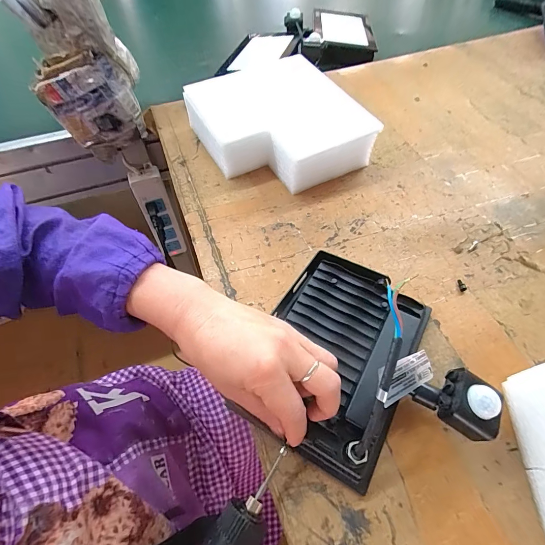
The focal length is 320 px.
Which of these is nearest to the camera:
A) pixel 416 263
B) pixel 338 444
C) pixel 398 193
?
pixel 338 444

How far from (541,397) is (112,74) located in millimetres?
606

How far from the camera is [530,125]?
519 mm

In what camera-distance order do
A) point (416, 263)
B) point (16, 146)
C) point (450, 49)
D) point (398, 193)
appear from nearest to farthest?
1. point (416, 263)
2. point (398, 193)
3. point (16, 146)
4. point (450, 49)

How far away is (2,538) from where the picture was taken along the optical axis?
20.0 cm

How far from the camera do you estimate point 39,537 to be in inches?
9.15

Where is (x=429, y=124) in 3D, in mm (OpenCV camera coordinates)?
(255, -241, 520)

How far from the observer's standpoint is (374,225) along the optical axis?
39.8 cm

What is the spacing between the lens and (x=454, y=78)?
60.3 centimetres

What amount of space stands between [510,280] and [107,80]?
0.579 meters

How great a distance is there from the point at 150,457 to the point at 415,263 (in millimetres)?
380

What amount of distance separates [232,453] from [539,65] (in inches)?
34.56

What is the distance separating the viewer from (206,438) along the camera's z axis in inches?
16.38

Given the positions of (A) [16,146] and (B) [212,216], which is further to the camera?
(A) [16,146]

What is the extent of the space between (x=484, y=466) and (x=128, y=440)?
342 millimetres

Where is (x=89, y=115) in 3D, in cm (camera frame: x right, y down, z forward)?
(-27.4, -23.5, 48.0)

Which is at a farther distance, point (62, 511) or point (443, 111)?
point (443, 111)

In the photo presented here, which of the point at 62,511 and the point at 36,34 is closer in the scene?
the point at 62,511

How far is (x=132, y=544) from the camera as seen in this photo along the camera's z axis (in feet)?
0.911

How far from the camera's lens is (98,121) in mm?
489

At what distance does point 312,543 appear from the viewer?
0.763 ft

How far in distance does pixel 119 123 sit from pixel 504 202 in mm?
564

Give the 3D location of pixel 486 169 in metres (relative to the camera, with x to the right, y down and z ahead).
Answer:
(0.305, -0.147, 0.457)
